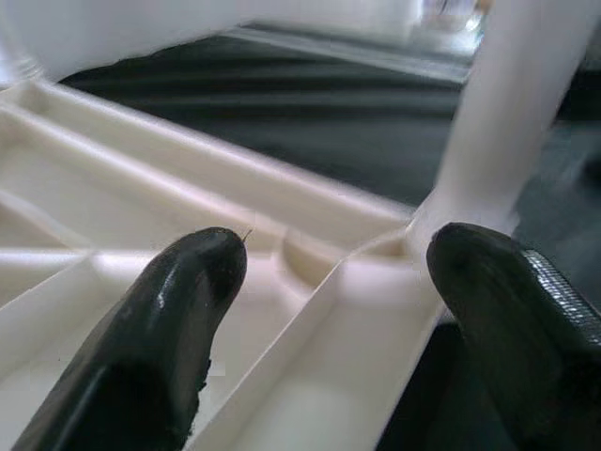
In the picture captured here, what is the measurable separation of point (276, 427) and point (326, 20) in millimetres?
893

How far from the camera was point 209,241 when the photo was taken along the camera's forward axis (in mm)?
85

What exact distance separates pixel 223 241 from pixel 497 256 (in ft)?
0.191

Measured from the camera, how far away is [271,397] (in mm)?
160

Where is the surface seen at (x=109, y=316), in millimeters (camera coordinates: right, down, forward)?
(-32, 15, 62)

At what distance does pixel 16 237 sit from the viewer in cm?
24.1

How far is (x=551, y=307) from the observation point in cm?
6.2

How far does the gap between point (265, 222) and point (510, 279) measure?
172 millimetres

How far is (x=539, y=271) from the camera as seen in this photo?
67mm

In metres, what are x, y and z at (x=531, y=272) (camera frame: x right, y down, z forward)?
(0.041, 0.009, 0.068)

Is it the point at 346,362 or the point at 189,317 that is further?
the point at 346,362

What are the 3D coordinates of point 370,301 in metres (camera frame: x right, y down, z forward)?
(0.033, 0.037, 0.187)

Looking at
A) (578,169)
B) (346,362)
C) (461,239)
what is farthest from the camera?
(578,169)

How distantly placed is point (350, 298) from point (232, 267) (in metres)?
0.111

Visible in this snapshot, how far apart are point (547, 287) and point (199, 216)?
0.216 meters

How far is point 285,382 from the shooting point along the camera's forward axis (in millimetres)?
163

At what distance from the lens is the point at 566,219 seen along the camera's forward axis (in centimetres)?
26.7

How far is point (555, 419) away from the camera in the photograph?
6.2cm

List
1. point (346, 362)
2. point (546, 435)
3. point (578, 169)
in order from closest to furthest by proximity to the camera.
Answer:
point (546, 435)
point (346, 362)
point (578, 169)

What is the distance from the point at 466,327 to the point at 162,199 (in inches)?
9.20

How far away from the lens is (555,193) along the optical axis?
0.290m

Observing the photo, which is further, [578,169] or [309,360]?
[578,169]
